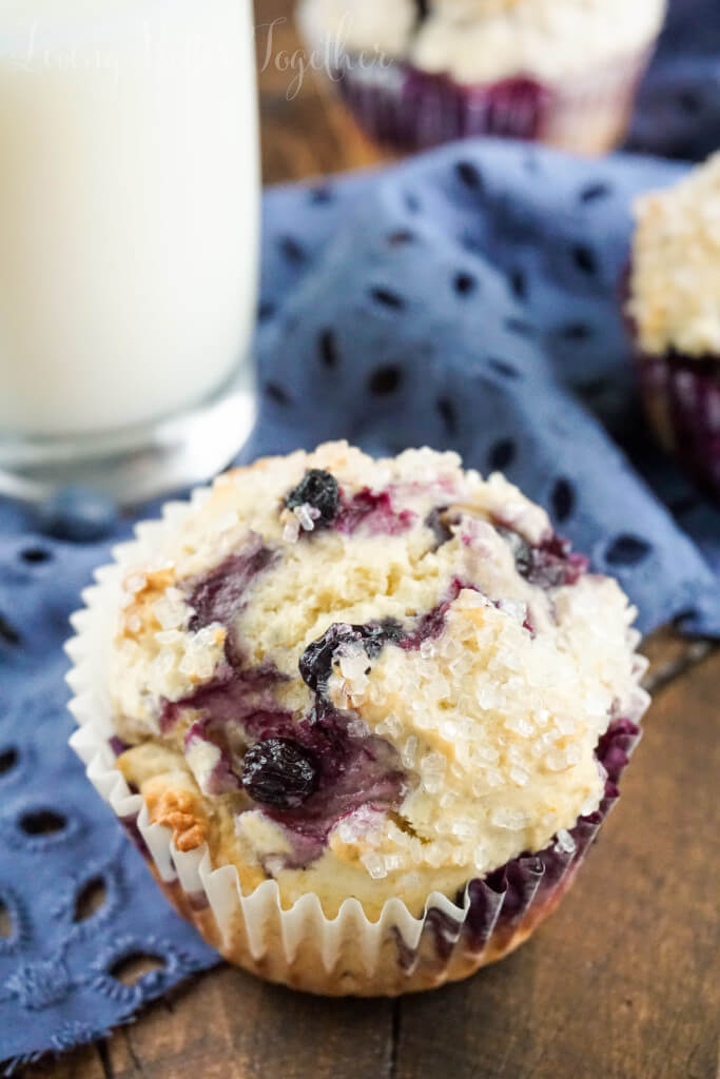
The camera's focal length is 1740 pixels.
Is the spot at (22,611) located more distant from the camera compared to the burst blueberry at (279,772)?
Yes.
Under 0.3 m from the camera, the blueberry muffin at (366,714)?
Yes.
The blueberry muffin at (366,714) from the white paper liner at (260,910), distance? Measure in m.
0.028 m.
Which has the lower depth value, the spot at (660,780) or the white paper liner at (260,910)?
The white paper liner at (260,910).
